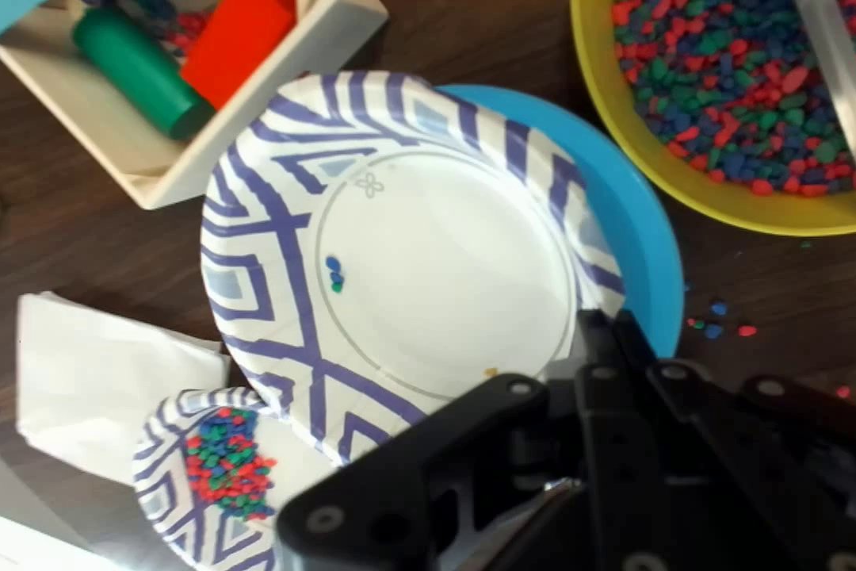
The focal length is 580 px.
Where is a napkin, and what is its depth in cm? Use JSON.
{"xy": [103, 363], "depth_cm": 35.9}
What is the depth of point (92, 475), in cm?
41.2
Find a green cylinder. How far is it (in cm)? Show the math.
Location: (124, 52)
Opposite edges: (121, 92), (163, 50)
Span in pixels = √((163 - 121)² + (92 - 50)²) = 59 px
Real span ≈ 2.9 cm
Distance = focal length · real span / span in pixels = 580 · 2.9 / 59 = 28.5 cm
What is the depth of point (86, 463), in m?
0.385
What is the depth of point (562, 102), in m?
0.279
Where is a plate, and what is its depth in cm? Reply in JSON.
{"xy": [382, 177], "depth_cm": 20.3}
